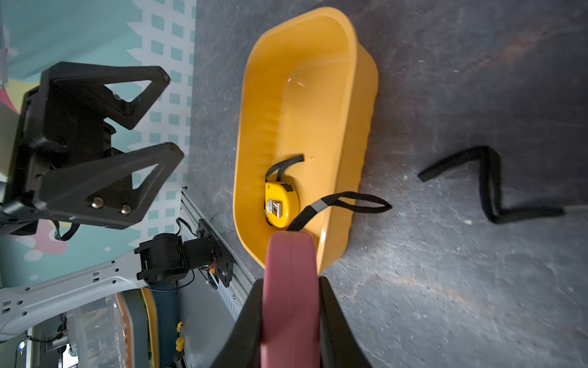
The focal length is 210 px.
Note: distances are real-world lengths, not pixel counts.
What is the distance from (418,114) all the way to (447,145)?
3.3 cm

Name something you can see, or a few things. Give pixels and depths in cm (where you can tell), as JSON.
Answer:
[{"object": "pink tape measure", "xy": [291, 271], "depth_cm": 7.9}, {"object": "box", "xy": [365, 79]}]

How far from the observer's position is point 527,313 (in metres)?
0.133

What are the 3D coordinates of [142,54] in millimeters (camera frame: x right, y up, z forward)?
(-405, 316, 567)

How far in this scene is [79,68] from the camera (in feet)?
0.547

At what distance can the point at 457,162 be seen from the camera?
15.4 cm

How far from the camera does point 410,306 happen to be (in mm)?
185

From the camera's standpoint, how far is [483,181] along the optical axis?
142mm

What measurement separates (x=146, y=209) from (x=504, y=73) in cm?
28.6

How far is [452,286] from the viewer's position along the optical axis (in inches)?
6.37

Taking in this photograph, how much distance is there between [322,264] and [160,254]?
372 millimetres

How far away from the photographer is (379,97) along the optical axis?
0.656 ft

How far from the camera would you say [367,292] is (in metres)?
0.215

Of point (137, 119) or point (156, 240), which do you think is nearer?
point (137, 119)

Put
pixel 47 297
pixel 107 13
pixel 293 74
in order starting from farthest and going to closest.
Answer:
pixel 107 13 > pixel 47 297 > pixel 293 74

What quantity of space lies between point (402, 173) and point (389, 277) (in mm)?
95

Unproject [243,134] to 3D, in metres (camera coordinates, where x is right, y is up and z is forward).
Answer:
(-0.061, 0.054, 0.275)

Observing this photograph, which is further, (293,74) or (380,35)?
(293,74)
